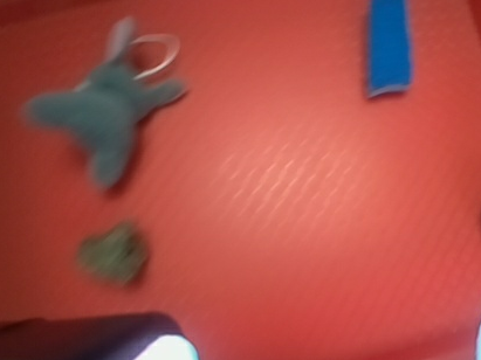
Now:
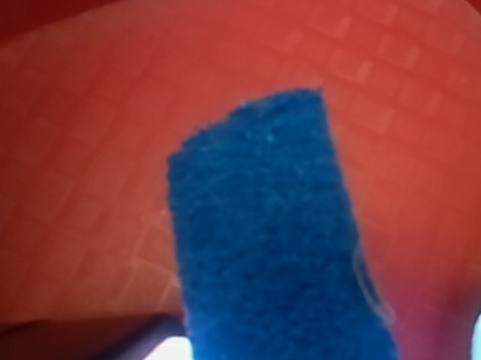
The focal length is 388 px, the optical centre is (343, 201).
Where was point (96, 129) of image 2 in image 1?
out of view
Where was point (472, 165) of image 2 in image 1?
[445, 21]
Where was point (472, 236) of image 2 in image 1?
[441, 38]
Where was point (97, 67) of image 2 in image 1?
out of view
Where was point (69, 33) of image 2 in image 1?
out of view
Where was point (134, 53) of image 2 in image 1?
out of view
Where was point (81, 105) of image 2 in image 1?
out of view
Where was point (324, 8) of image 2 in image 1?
out of view
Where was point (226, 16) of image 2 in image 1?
out of view
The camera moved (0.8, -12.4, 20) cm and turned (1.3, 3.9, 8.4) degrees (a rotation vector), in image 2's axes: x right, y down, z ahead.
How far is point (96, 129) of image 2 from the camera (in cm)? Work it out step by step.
Match in image 1: out of view, so can't triangulate
Depth ≈ 7.1 cm
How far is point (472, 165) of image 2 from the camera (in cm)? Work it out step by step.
Match in image 1: (445, 21)
Lens distortion: too large to triangulate
Depth ≈ 8.0 cm
